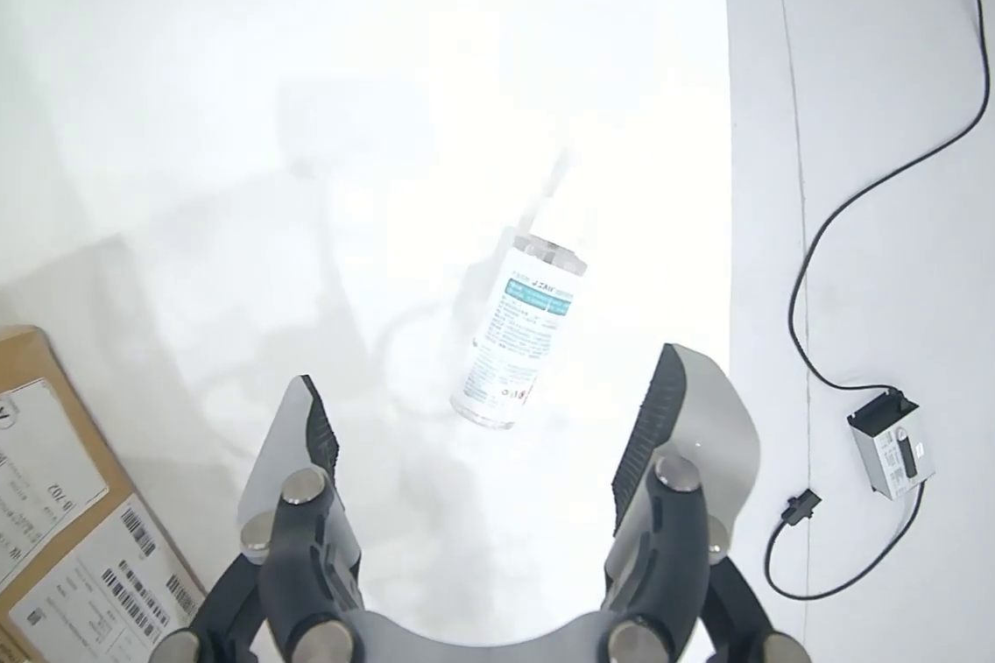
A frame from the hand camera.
Find the depth of the grey adapter.
94.5 centimetres

Find the depth of the white label.
20.3 centimetres

Find the depth of the box.
19.6 centimetres

